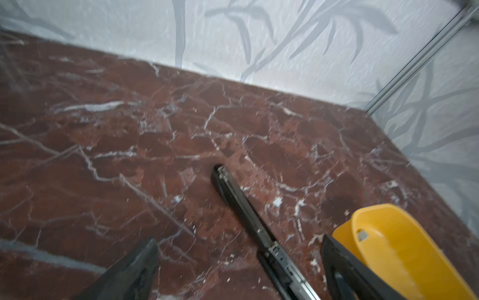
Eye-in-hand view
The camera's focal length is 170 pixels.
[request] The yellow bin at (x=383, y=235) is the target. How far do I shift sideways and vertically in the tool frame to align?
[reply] Right: 28.0 cm; down: 19.6 cm
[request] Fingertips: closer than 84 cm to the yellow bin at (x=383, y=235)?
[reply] Yes
